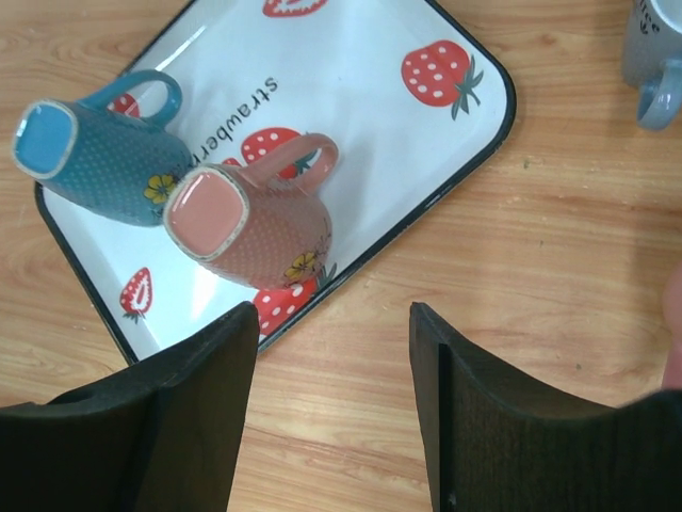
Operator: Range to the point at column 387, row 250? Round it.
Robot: I'd say 33 cm.
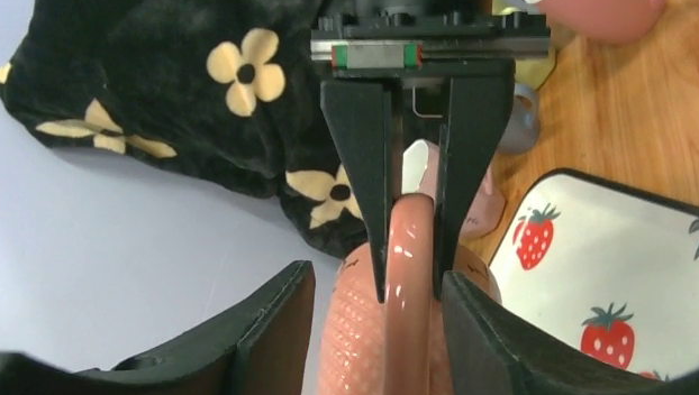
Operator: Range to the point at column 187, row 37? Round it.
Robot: I'd say 58 cm.
